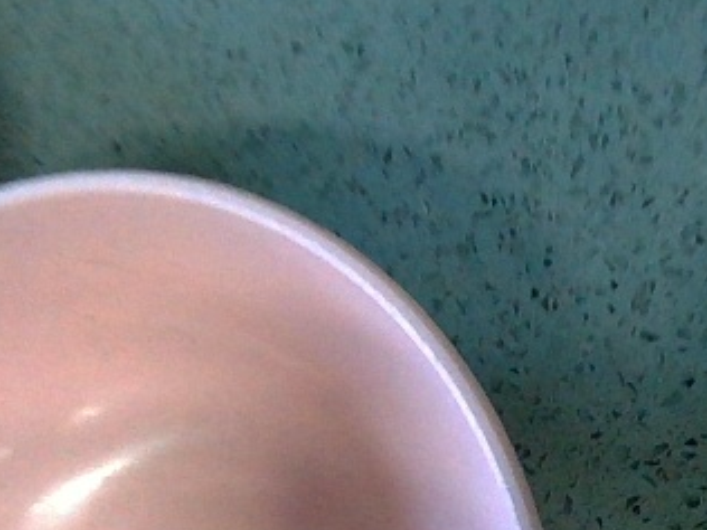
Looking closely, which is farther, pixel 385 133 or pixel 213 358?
pixel 385 133

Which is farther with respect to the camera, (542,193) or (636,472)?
(542,193)

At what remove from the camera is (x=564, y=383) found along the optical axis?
0.161 metres

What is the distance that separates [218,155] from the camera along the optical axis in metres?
0.199

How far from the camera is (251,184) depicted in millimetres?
194

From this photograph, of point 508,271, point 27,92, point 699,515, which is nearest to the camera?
point 699,515

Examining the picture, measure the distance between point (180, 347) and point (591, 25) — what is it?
0.101 metres

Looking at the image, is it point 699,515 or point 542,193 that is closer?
point 699,515

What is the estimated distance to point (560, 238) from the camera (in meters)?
0.169

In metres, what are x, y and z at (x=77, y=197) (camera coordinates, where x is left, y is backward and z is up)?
(0.040, -0.134, 0.009)

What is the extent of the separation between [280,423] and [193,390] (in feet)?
0.058

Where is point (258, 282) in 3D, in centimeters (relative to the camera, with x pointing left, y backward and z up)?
(1.4, -13.5, -0.3)

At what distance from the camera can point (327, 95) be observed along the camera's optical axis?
0.640 ft

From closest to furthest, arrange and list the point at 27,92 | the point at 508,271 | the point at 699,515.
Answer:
the point at 699,515 < the point at 508,271 < the point at 27,92

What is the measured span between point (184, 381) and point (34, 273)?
3.3 centimetres

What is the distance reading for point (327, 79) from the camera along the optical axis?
0.644 feet

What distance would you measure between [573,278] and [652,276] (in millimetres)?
14

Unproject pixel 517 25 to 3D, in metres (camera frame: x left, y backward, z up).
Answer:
(-0.033, -0.185, 0.048)

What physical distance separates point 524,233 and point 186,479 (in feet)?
0.261

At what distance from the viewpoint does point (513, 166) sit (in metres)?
0.177

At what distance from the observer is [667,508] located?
148 millimetres

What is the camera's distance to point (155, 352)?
0.531ft
